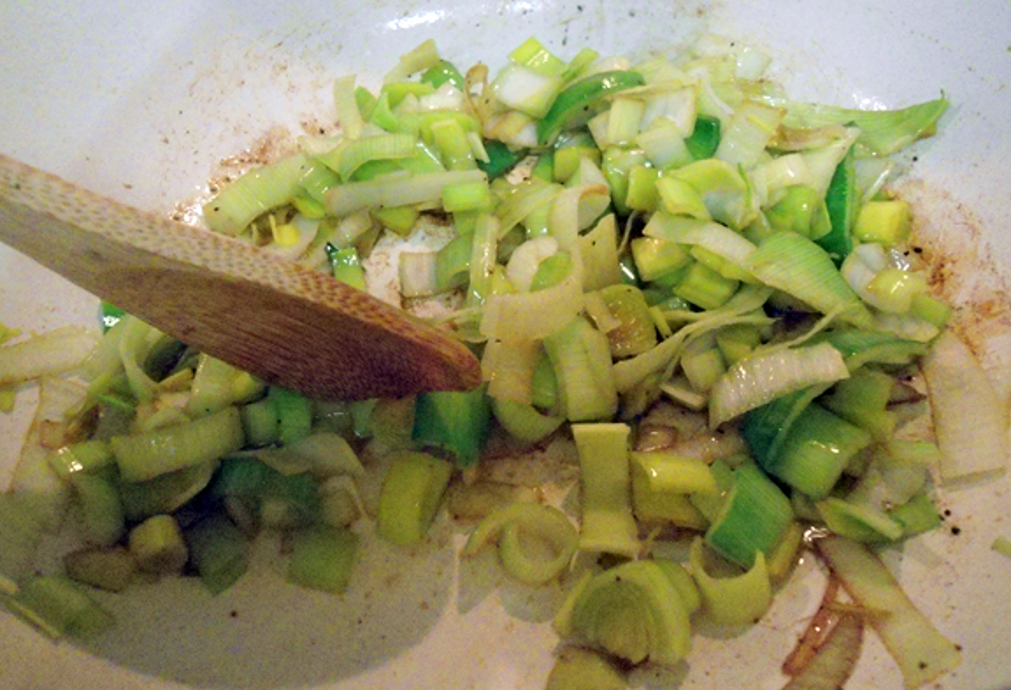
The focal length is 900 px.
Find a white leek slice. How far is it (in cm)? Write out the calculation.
Location: (395, 190)
Edge pixels: (327, 202), (485, 176)
Size in pixels = √((485 - 327)² + (202 - 176)²) = 160 px
Actual size ≈ 4.5 cm
Depth = focal length × actual size / size in pixels = 900 × 4.5 / 160 = 25.3 cm
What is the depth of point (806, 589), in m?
0.212
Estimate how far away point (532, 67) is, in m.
0.260
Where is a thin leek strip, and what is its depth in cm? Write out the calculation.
Location: (871, 122)
Edge pixels: (773, 102), (936, 125)
Size in pixels = √((936 - 773)² + (125 - 102)²) = 165 px
Actual size ≈ 4.4 cm
Depth = focal length × actual size / size in pixels = 900 × 4.4 / 165 = 24.0 cm
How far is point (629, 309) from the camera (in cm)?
22.5
